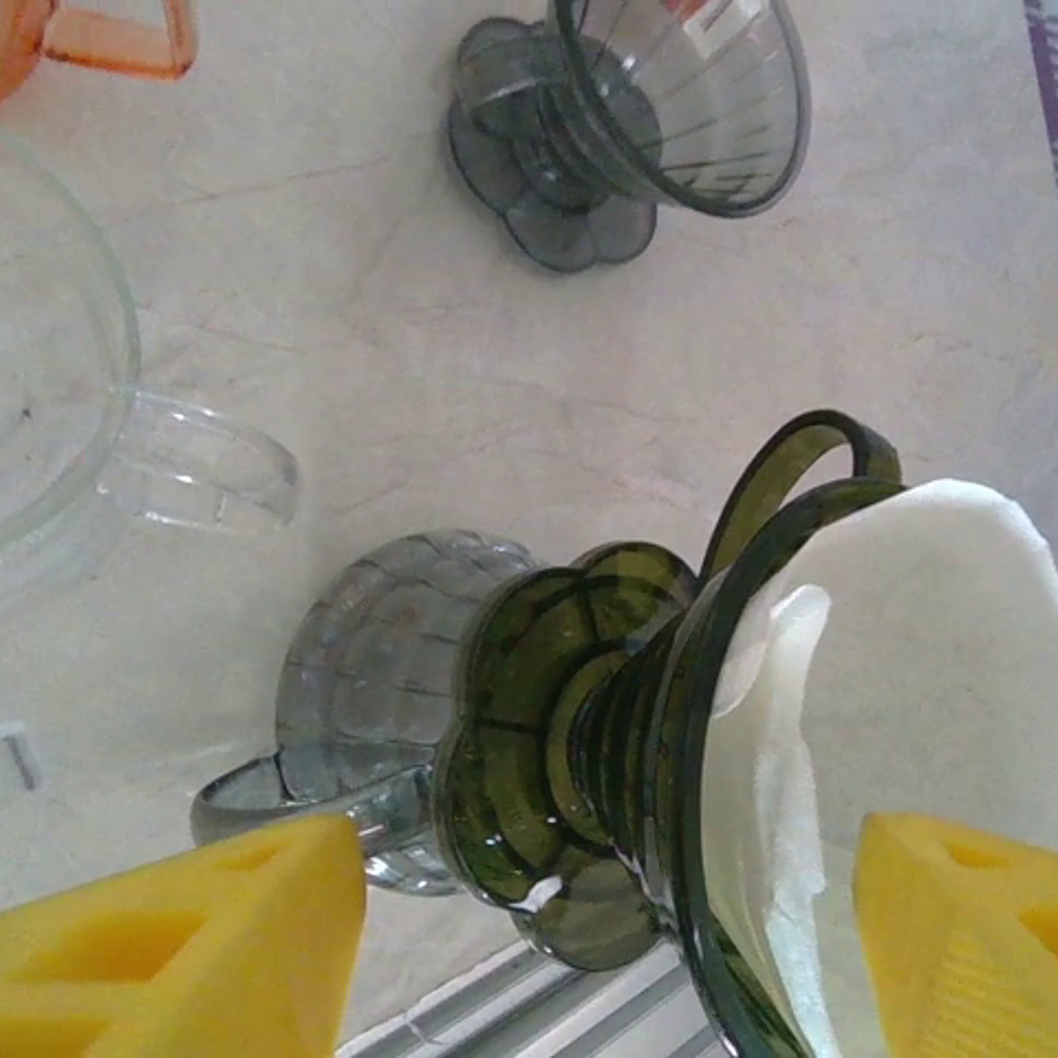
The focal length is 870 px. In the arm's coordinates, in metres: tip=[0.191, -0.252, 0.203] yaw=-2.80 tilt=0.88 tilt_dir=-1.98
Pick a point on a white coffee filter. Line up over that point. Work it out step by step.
White coffee filter: pixel (946, 662)
Spot straight below the gripper: (175, 741)
Error right in the image: about 0.083 m
Error up in the image: about 0.021 m
Image right, in the arm's axes = (cos(yaw), sin(yaw)) = (cos(-2.80), sin(-2.80)) = (-0.942, -0.335)
Image up, in the arm's axes = (-sin(yaw), cos(yaw)) = (0.335, -0.942)
Move = error right * image right + error up * image up = 0.083 * (-0.942, -0.335) + 0.021 * (0.335, -0.942) = (-0.071, -0.048) m
New position = tip + move = (0.191, -0.252) + (-0.071, -0.048) = (0.120, -0.300) m
Length of the move = sqrt((-0.071)^2 + (-0.048)^2) = 0.086 m
Already lined up (within 0.02 m)? 0.086 >= 0.02, so no
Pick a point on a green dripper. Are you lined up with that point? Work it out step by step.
Green dripper: pixel (571, 750)
Spot straight below the gripper: (175, 741)
Error right in the image: about 0.055 m
Error up in the image: about 0.003 m
Image right, in the arm's axes = (cos(yaw), sin(yaw)) = (cos(-2.80), sin(-2.80)) = (-0.942, -0.335)
Image up, in the arm's axes = (-sin(yaw), cos(yaw)) = (0.335, -0.942)
Move = error right * image right + error up * image up = 0.055 * (-0.942, -0.335) + 0.003 * (0.335, -0.942) = (-0.051, -0.021) m
New position = tip + move = (0.191, -0.252) + (-0.051, -0.021) = (0.140, -0.273) m
Length of the move = sqrt((-0.051)^2 + (-0.021)^2) = 0.055 m
Lined up (within 0.02 m)? 0.055 >= 0.02, so no
